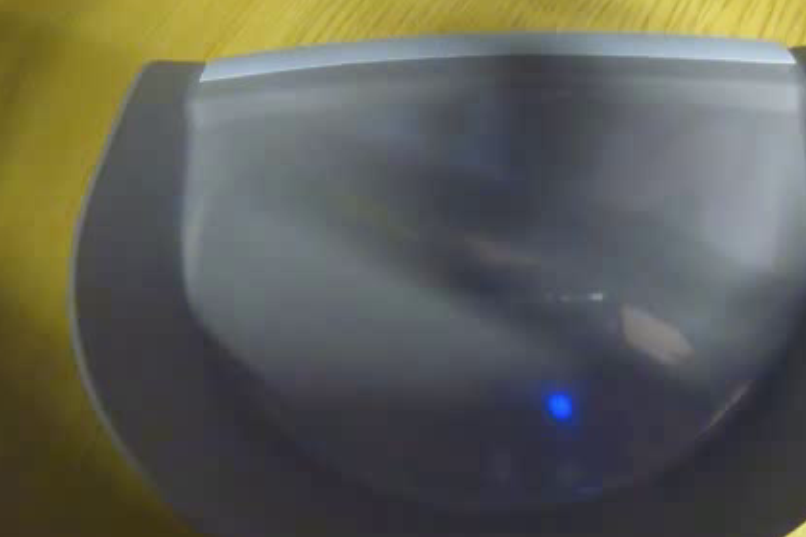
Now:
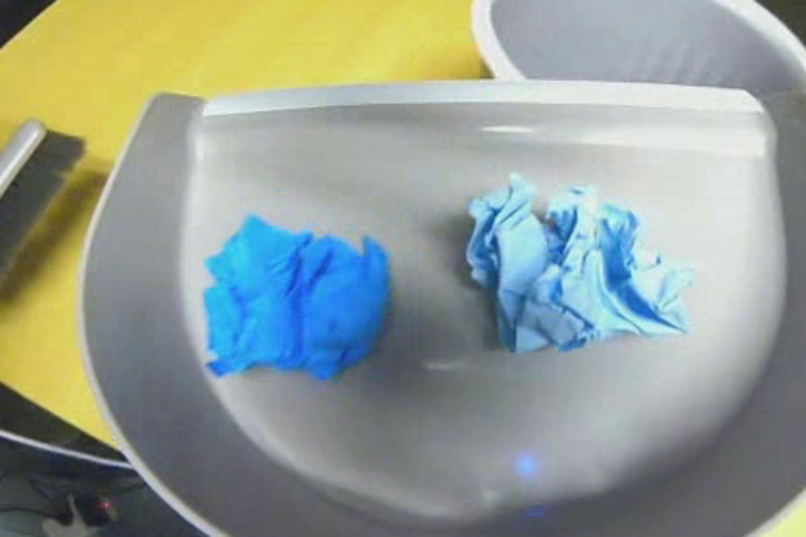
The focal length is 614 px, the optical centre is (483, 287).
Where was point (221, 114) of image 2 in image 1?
moved
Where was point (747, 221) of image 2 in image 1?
moved
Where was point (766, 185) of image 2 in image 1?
moved
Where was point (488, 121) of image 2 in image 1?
moved
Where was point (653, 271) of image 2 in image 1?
moved
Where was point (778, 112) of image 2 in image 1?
moved
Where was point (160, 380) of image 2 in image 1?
moved
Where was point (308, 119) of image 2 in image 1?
moved
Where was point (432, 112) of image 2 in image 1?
moved
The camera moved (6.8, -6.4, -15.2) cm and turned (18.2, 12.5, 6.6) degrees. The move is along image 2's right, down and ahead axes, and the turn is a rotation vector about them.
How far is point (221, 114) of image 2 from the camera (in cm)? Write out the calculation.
In image 1: it moved, so can't triangulate
Depth by eye: about 17.0 cm
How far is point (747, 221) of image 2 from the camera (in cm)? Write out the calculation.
In image 1: it moved, so can't triangulate
Depth by eye: about 16.4 cm
